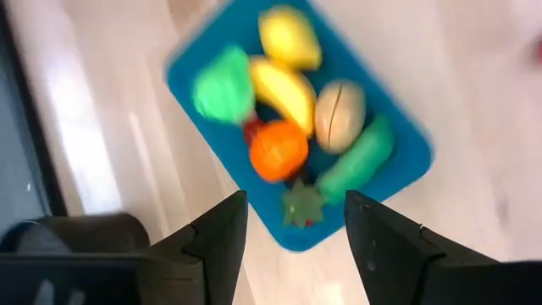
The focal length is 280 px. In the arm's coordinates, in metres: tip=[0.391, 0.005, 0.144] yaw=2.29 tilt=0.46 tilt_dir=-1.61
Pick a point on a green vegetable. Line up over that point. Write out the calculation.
Green vegetable: at (354, 169)
Spot straight below the gripper: (334, 176)
Error right in the picture ~ 0.014 m
Error up in the picture ~ 0.006 m
Picture right, in the arm's axes = (cos(yaw), sin(yaw)) = (cos(2.29), sin(2.29)) = (-0.659, 0.752)
Picture up, in the arm's axes = (-sin(yaw), cos(yaw)) = (-0.752, -0.659)
Move = error right * picture right + error up * picture up = 0.014 * (-0.659, 0.752) + 0.006 * (-0.752, -0.659) = (-0.014, 0.007) m
Goal = tip + move = (0.391, 0.005) + (-0.014, 0.007) = (0.377, 0.012) m
Length of the move = sqrt((-0.014)**2 + 0.007**2) = 0.016 m
Lined up before moving (within 0.02 m)? 0.016 < 0.02, so yes
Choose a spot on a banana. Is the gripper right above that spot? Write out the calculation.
Banana: at (283, 88)
Spot straight below the gripper: (334, 176)
Error right in the picture ~ -0.041 m
Error up in the picture ~ 0.070 m
Picture right, in the arm's axes = (cos(yaw), sin(yaw)) = (cos(2.29), sin(2.29)) = (-0.659, 0.752)
Picture up, in the arm's axes = (-sin(yaw), cos(yaw)) = (-0.752, -0.659)
Move = error right * picture right + error up * picture up = -0.041 * (-0.659, 0.752) + 0.070 * (-0.752, -0.659) = (-0.026, -0.077) m
Goal = tip + move = (0.391, 0.005) + (-0.026, -0.077) = (0.365, -0.072) m
Length of the move = sqrt((-0.026)**2 + (-0.077)**2) = 0.081 m
Lined up (within 0.02 m)? 0.081 >= 0.02, so no
